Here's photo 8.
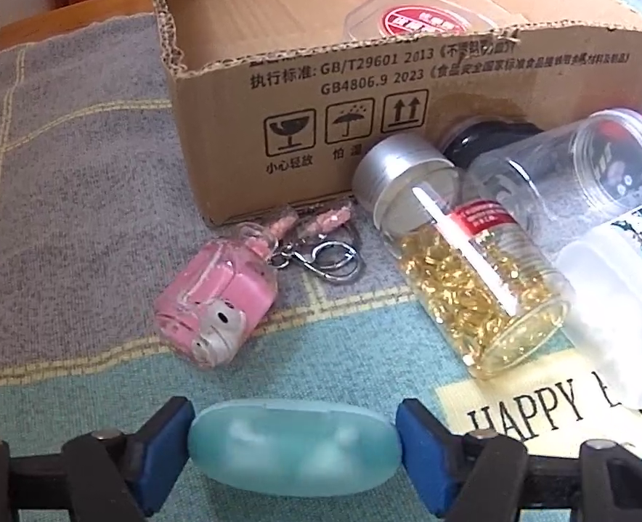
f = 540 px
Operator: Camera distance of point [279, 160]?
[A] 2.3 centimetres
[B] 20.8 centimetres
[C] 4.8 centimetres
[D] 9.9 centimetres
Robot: [B] 20.8 centimetres
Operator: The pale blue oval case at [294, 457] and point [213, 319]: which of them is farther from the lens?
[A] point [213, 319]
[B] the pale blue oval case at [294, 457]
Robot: [A] point [213, 319]
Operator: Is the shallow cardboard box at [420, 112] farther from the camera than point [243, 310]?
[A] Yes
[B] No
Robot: [A] Yes
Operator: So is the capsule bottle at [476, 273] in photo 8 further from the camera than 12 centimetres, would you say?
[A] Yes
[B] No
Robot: [A] Yes
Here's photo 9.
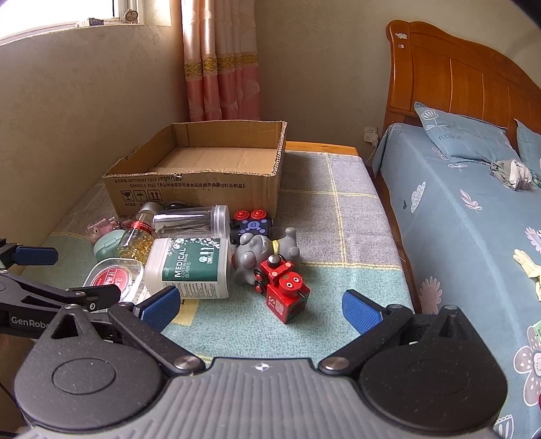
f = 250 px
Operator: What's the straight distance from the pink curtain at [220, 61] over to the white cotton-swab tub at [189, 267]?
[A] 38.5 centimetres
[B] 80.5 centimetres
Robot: [B] 80.5 centimetres
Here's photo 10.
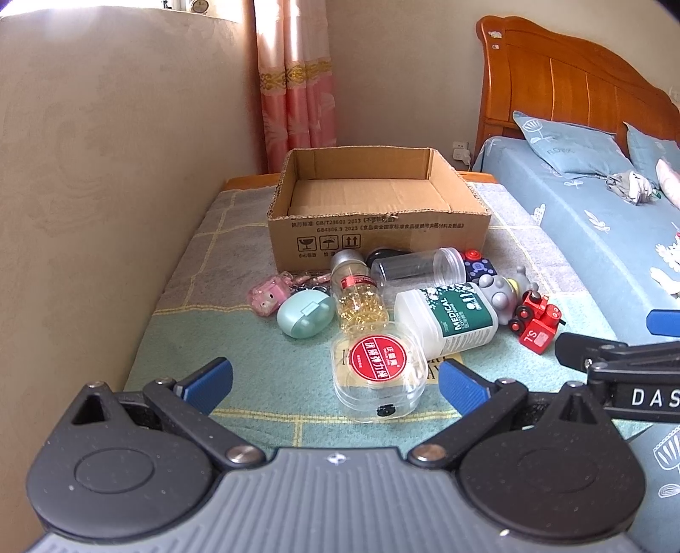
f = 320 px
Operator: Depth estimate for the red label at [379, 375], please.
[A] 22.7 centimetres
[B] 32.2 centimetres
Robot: [A] 22.7 centimetres
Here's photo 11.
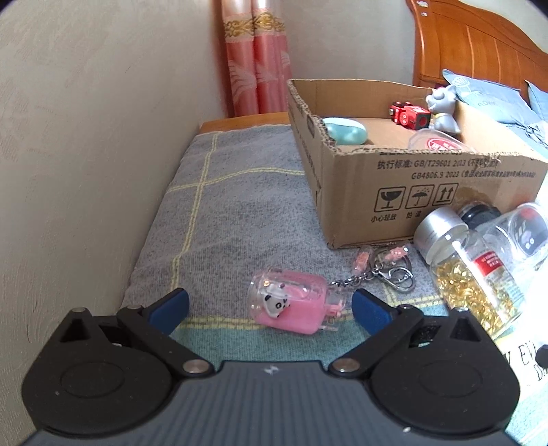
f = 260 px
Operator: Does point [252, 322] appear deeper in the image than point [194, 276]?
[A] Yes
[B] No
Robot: [B] No
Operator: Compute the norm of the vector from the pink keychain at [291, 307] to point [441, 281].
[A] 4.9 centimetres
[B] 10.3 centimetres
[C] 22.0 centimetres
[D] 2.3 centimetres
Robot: [B] 10.3 centimetres
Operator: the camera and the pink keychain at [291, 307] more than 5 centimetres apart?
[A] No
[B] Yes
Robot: [B] Yes
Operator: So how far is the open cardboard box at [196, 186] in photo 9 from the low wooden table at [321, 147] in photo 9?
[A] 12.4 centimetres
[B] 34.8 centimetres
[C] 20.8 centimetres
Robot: [B] 34.8 centimetres
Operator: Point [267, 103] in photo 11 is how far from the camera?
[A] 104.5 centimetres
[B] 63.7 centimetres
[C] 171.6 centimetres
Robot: [B] 63.7 centimetres
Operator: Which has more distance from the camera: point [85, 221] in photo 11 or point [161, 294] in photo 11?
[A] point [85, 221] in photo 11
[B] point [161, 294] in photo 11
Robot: [B] point [161, 294] in photo 11
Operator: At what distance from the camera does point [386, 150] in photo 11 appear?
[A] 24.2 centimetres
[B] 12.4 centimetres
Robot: [B] 12.4 centimetres
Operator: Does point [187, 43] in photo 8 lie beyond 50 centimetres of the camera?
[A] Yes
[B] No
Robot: [B] No
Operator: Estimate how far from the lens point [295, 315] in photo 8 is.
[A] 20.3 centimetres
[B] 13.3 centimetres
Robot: [A] 20.3 centimetres
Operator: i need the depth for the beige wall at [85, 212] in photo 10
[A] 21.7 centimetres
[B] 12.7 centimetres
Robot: [A] 21.7 centimetres
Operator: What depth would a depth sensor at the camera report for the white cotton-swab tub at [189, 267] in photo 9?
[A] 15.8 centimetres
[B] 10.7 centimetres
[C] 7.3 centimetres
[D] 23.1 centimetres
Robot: [D] 23.1 centimetres
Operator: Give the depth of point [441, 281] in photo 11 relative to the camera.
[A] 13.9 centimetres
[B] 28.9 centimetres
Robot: [A] 13.9 centimetres
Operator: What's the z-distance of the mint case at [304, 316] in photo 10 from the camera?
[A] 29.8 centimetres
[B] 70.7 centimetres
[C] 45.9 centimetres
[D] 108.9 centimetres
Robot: [A] 29.8 centimetres
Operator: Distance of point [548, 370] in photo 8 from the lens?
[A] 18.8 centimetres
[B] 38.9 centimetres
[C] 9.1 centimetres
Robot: [A] 18.8 centimetres
